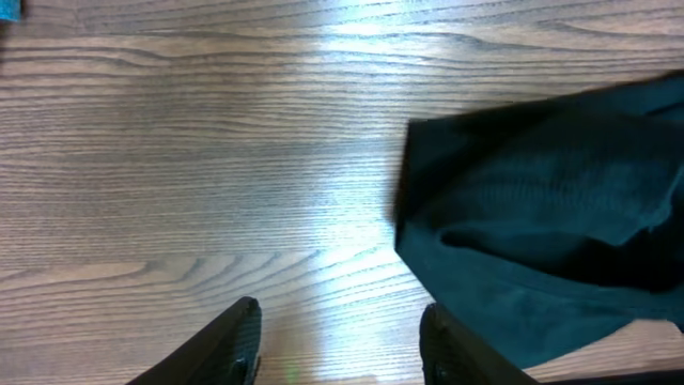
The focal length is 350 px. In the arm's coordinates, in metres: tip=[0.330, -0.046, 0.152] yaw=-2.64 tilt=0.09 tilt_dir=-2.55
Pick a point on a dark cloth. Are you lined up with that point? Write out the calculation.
Dark cloth: pixel (540, 203)
Where the gripper would land: (322, 141)
Offset right in the picture ≈ 0.139 m
Offset up in the picture ≈ -0.031 m
Picture right, in the arm's axes = (cos(yaw), sin(yaw)) = (cos(-2.64), sin(-2.64)) = (-0.877, -0.481)
Picture up, in the arm's axes = (-sin(yaw), cos(yaw)) = (0.481, -0.877)
Move = offset right × picture right + offset up × picture up = 0.139 × (-0.877, -0.481) + (-0.031) × (0.481, -0.877) = (-0.137, -0.040) m
New position = tip + move = (0.330, -0.046) + (-0.137, -0.040) = (0.193, -0.086) m
Length of the move = √((-0.137)² + (-0.040)²) = 0.143 m
Lined up (within 0.02 m)? 0.143 ≥ 0.02, so no
